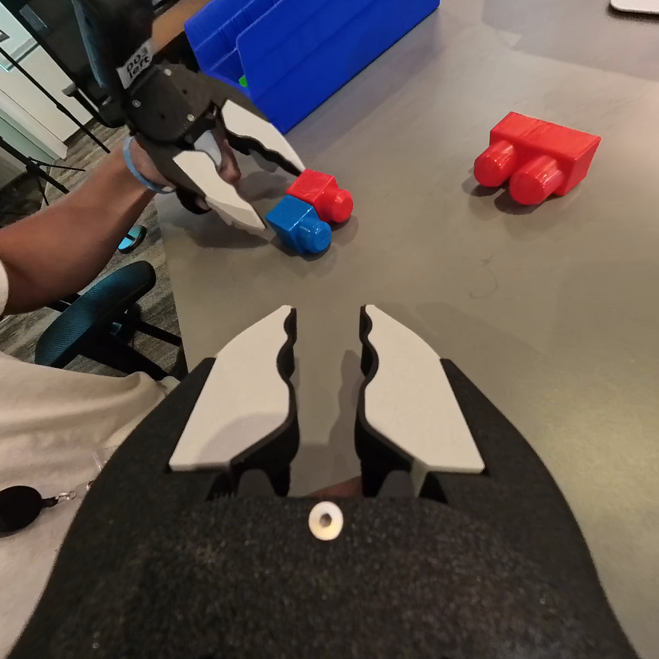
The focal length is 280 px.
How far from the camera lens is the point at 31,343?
6.163ft

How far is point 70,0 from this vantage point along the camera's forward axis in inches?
59.54

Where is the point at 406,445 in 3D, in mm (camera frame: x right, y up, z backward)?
(19, -28, -66)

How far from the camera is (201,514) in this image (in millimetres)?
50

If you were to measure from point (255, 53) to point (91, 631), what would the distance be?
1.359ft

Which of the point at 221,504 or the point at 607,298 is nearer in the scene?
the point at 221,504

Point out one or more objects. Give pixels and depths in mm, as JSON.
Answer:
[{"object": "red two-stud block", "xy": [538, 157], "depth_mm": 183}, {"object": "blue bin", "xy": [321, 53], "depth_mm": 321}, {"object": "grey bench", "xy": [463, 285], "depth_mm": 192}]

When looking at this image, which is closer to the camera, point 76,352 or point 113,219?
point 113,219

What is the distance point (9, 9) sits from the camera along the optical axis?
144.0cm

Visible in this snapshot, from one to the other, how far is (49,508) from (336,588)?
1.019ft

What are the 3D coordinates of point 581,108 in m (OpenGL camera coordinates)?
(0.199, 0.174, -0.218)

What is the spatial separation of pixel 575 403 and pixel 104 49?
1.189 feet

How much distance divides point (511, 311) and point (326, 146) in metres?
0.275

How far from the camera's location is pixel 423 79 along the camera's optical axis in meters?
0.309

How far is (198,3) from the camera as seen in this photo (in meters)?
0.495

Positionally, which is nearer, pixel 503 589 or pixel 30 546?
pixel 503 589

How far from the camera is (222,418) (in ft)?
0.237

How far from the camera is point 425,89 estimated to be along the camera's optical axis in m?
0.299
